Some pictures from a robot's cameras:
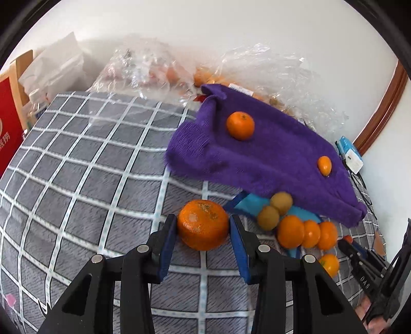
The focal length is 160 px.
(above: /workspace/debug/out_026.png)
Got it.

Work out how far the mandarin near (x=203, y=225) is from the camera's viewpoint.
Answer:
10.1 centimeters
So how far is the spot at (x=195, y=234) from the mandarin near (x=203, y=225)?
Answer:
0.9 centimeters
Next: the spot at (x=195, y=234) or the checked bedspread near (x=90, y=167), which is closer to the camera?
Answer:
the spot at (x=195, y=234)
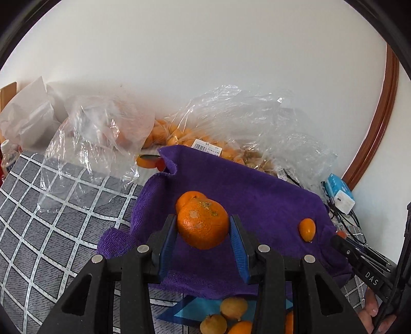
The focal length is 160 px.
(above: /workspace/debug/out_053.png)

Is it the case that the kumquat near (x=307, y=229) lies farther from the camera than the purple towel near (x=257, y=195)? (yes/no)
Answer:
no
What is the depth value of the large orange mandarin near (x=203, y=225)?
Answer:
10.2 centimeters
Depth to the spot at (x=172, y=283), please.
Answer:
10.7 centimeters
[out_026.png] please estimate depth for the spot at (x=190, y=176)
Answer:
16.0 centimeters
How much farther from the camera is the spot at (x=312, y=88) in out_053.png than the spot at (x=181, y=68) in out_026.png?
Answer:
6.6 centimeters
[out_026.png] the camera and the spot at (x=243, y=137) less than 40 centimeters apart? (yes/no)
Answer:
yes
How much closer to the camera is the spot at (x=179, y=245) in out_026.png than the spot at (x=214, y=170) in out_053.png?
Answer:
14.7 centimeters
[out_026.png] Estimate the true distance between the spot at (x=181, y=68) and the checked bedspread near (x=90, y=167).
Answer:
23.3 centimeters
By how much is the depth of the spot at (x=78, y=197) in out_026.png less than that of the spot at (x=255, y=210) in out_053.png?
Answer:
12.9 centimeters
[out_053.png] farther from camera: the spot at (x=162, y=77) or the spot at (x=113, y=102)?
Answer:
the spot at (x=162, y=77)
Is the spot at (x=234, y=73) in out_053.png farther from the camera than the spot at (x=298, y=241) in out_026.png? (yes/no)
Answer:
yes
